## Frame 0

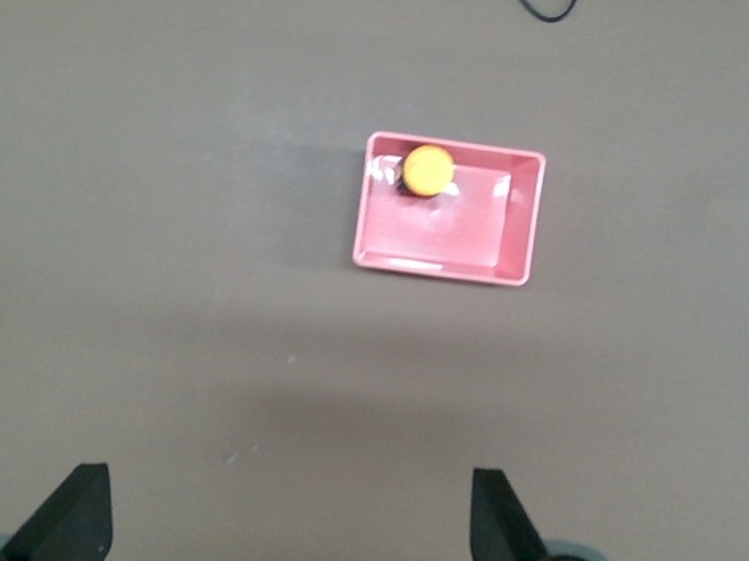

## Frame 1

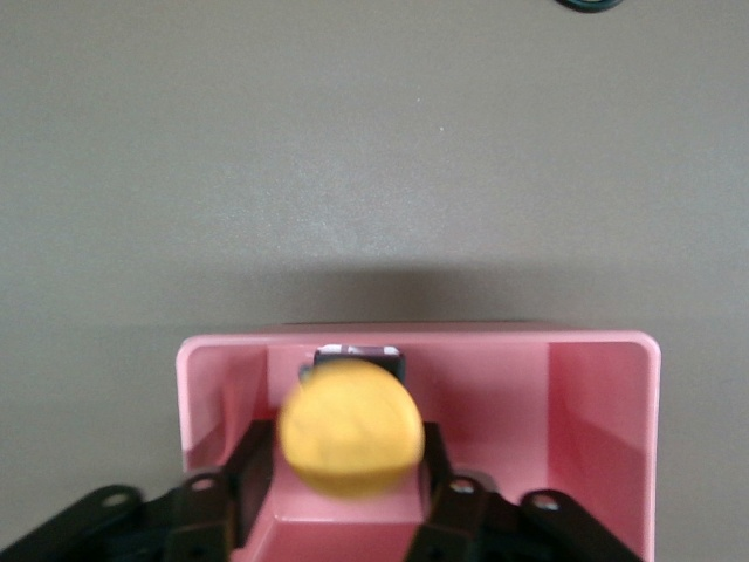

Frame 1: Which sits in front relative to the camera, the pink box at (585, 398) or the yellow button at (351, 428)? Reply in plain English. The yellow button is in front.
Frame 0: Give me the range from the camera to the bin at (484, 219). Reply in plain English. 56.8 cm or so.
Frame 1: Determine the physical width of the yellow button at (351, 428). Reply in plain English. Somewhere near 4.1 cm.
